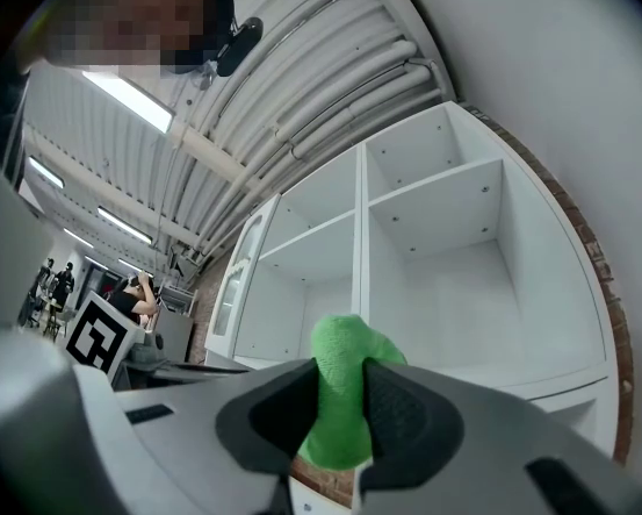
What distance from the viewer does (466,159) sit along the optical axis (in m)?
0.37

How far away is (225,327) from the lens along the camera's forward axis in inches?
20.93

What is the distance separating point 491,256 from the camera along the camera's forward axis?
1.033 ft

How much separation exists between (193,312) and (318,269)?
3.24 metres

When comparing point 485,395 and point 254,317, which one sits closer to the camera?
point 485,395

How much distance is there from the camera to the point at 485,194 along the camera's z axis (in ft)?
0.78

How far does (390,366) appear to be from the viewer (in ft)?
0.27

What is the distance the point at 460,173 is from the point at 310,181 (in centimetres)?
52.8

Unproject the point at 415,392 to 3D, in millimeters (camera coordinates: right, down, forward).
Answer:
(37, 55, 53)

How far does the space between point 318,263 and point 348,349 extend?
465mm

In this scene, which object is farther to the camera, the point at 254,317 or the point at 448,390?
the point at 254,317

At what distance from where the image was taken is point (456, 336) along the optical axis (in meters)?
0.30

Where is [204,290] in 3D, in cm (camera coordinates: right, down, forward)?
(-196.6, 51.0, 270.5)

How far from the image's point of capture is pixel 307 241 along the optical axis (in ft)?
1.52

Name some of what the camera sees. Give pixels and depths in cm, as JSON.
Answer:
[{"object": "cloth", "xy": [345, 406], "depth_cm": 7.9}]

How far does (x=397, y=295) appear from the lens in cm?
32.7

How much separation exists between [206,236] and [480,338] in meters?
2.93

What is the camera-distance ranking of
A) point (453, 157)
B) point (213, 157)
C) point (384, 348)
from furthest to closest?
point (213, 157)
point (453, 157)
point (384, 348)
